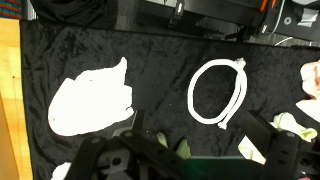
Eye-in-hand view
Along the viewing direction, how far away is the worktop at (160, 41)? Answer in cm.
46.8 cm.
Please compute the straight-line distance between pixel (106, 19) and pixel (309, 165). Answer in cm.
138.5 cm.
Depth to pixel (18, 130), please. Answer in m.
0.501 m.
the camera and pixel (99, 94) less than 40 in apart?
Yes.
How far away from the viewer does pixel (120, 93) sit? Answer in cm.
48.2 cm.
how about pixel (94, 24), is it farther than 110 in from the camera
No.
